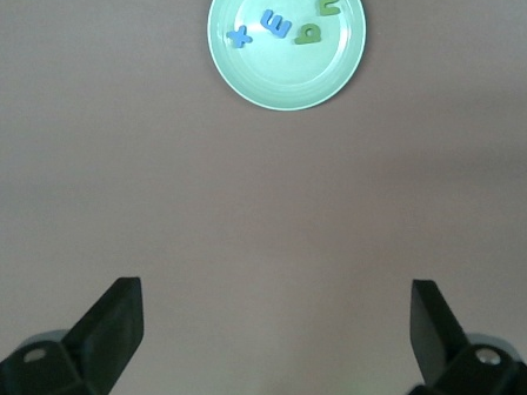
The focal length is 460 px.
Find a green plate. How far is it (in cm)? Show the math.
Pixel: (286, 25)
Edge pixels: (208, 29), (365, 29)
Apparent size = 365 − 208 = 157 px
Physical size ≈ 19.8 cm
Distance = focal length × physical size ÷ apparent size = 460 × 19.8 ÷ 157 = 58.0 cm
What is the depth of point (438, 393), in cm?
8.6
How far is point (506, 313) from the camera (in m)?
0.651
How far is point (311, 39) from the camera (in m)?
0.592
